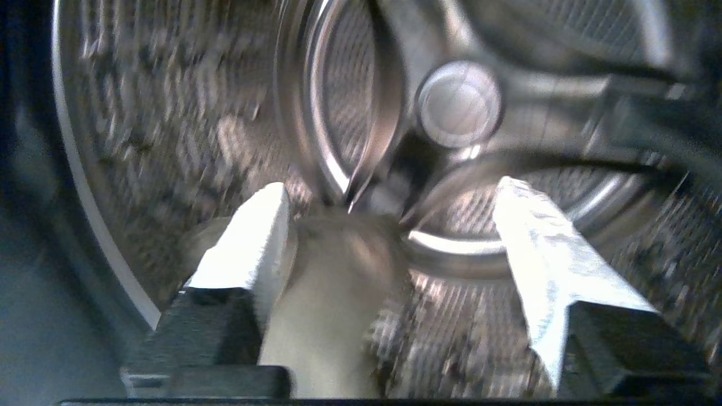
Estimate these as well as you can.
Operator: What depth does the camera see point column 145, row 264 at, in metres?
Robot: 0.311 m
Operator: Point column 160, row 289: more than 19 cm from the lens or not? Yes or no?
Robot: yes
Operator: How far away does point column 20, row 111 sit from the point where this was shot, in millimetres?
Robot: 222 mm
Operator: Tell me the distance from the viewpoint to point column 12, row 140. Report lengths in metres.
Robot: 0.221 m
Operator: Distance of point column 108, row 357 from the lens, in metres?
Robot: 0.261 m
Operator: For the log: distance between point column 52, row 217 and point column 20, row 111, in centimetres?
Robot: 7.5 cm
